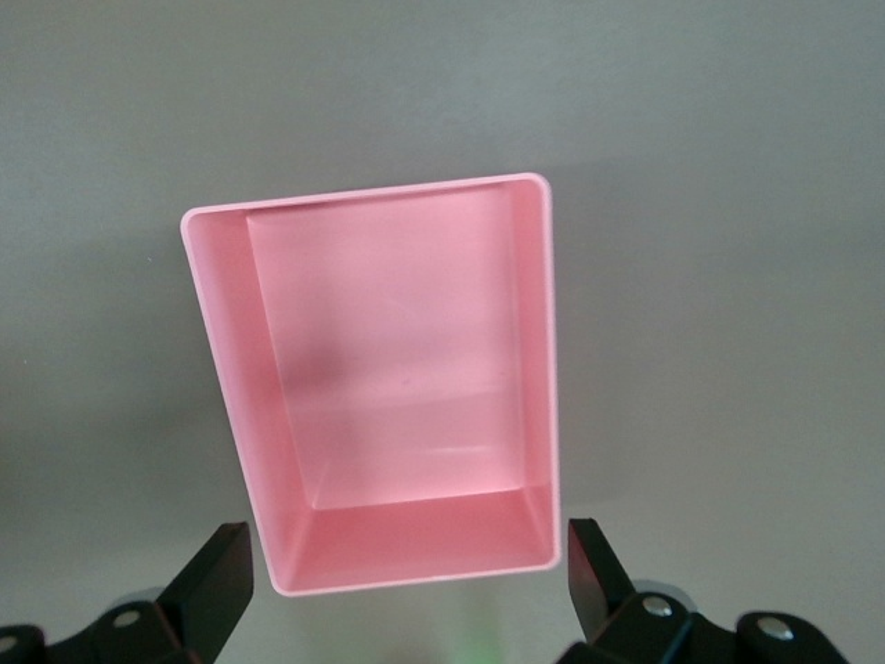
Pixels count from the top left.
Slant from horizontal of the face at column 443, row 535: 86 degrees
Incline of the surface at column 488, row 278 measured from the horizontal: 1 degree
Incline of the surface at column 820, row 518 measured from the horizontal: 0 degrees
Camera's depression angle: 71 degrees
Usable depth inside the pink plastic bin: 0.091 m
